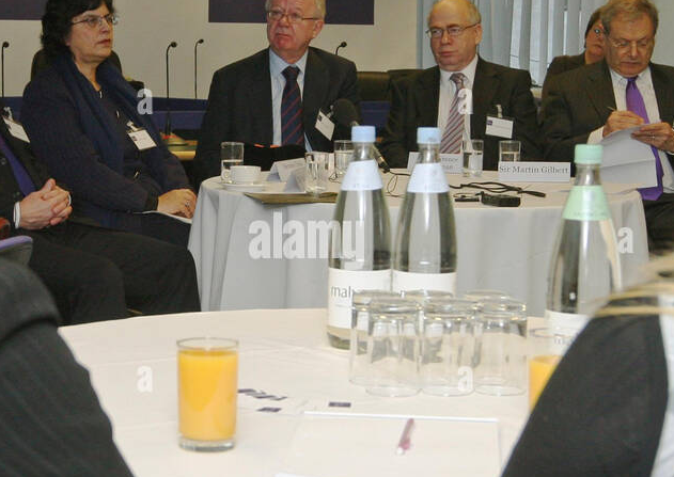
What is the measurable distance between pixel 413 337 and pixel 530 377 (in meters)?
0.21

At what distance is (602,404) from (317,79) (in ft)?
16.1

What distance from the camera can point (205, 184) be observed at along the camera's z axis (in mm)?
4498

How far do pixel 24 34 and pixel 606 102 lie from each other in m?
4.33

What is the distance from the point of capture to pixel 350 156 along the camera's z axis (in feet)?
13.9

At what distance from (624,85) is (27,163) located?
2734mm

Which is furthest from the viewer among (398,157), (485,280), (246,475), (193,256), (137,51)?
(137,51)

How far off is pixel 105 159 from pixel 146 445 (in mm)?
3556

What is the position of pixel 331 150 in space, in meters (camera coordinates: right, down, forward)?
(-0.02, -0.39, 5.47)

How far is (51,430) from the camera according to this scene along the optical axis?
0.95 metres

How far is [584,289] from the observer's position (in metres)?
1.80

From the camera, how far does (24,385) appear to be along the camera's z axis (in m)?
0.93

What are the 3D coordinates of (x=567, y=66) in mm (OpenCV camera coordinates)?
(1369, -1019, 7411)

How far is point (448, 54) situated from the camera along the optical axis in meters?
5.76

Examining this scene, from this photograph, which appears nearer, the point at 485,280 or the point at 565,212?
the point at 565,212

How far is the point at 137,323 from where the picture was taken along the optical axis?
2140mm

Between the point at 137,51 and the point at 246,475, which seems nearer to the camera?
the point at 246,475

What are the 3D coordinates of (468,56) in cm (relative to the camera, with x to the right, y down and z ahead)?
(61, -85, 579)

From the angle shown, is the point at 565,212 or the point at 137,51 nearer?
the point at 565,212

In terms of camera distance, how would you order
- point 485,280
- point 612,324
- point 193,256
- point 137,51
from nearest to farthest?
point 612,324
point 485,280
point 193,256
point 137,51

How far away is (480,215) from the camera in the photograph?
388 cm

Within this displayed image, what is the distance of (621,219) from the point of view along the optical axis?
4.11m

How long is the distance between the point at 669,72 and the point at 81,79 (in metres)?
2.70
